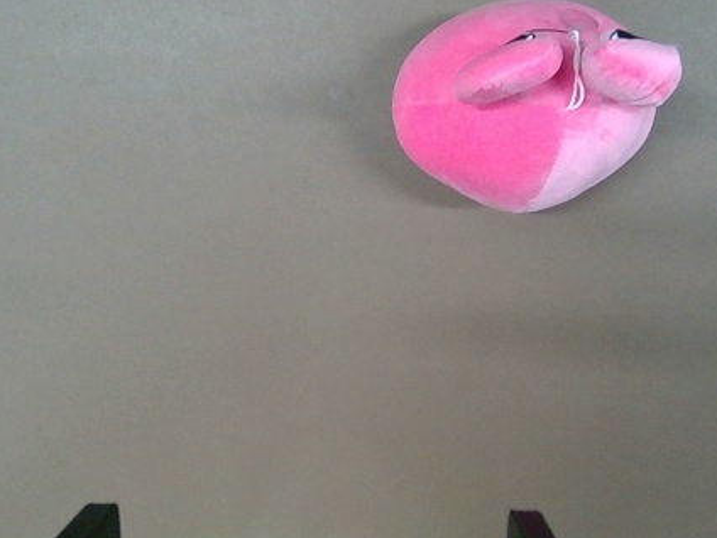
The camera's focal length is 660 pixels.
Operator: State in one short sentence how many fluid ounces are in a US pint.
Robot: There are 16 US fluid ounces in a US pint.
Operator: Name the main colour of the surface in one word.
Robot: Grey
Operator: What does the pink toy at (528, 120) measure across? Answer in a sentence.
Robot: The breadth of the pink toy at (528, 120) is about 17.1 centimeters.
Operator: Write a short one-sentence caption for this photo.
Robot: A pink plush toy rests on a plain surface in view of a gripper.
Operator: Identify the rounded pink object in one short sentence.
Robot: It is a soft plush toy with floppy ear-like flaps and a thin string loop.
